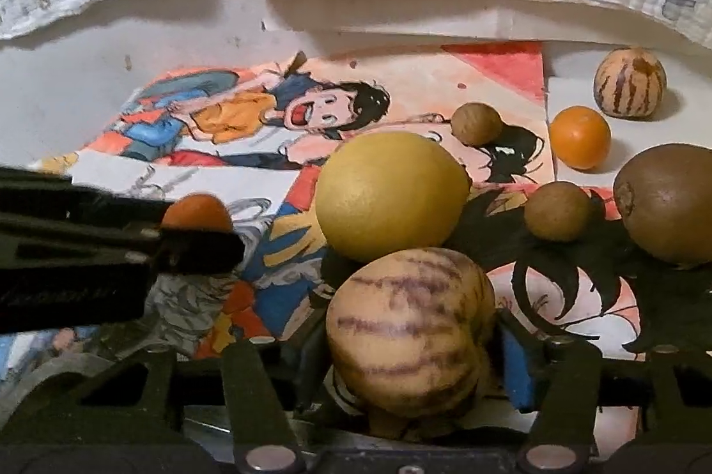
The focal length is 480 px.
Q: If this photo were mirrored by mistake, on which side of the kiwi would the striped cream melon appear, right or left?
A: right
Q: If a text caption were centered exactly between the kiwi and the yellow lemon, on which side of the caption would the yellow lemon be: right or left?
A: left
Q: Stretching a string straight from the camera to each, which of the striped cream melon or the yellow lemon needs less string?
A: the striped cream melon
